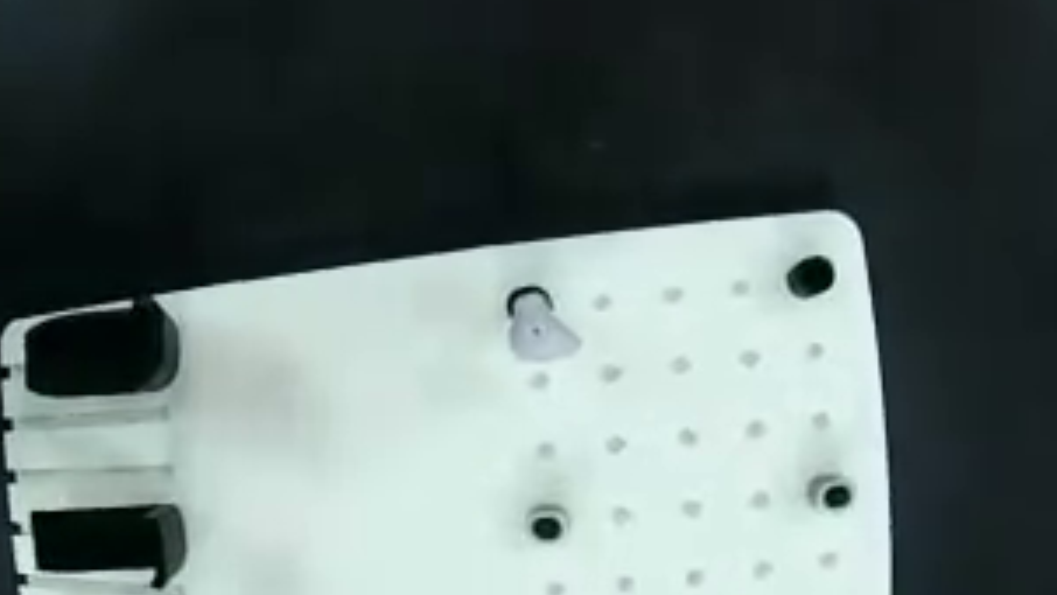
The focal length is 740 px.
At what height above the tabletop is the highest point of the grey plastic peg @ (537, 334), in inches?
Its top is 1.6 inches up.
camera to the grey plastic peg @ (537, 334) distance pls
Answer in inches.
About 6.8 inches from the camera.
